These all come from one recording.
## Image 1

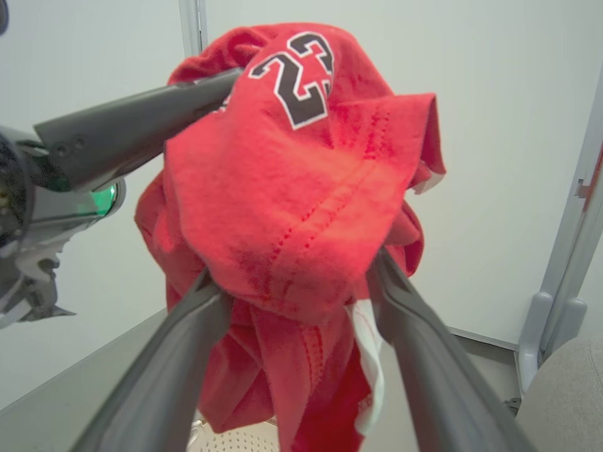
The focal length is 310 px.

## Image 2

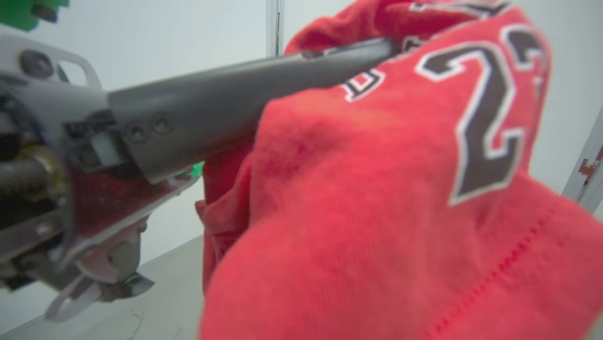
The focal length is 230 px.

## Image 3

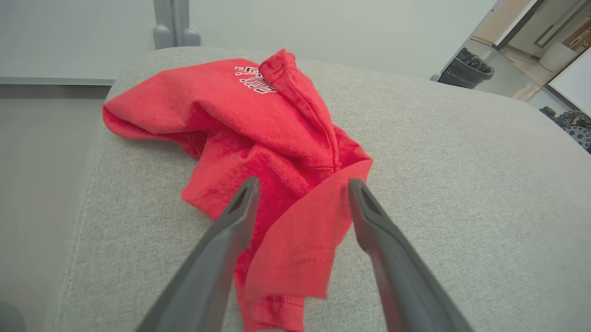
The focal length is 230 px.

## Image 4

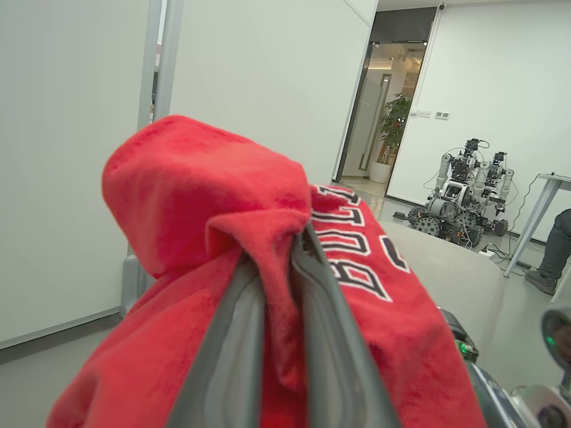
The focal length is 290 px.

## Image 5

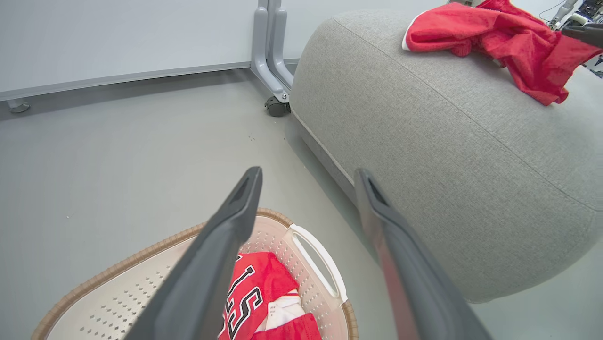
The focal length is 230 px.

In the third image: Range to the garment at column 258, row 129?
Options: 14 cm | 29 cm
14 cm
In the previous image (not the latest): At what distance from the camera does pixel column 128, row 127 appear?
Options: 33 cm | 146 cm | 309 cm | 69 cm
69 cm
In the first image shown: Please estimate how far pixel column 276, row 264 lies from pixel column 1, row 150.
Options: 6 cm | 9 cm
9 cm
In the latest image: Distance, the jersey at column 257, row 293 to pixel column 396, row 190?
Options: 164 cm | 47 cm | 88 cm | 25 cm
25 cm
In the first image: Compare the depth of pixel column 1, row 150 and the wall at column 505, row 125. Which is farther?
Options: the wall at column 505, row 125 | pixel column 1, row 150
the wall at column 505, row 125
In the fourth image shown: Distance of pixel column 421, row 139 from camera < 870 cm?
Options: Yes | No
Yes
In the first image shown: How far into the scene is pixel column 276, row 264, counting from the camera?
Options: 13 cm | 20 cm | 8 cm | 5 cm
8 cm
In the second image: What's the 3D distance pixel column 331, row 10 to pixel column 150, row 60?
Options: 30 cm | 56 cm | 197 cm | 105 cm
56 cm
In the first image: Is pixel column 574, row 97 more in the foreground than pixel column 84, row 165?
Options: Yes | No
No
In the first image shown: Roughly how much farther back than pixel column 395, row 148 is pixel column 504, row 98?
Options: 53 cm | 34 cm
53 cm
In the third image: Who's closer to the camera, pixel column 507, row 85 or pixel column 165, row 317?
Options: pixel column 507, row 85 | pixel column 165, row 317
pixel column 165, row 317
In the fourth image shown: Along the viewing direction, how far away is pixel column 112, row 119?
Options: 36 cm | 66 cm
66 cm
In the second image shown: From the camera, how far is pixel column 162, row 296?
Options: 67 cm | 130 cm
67 cm
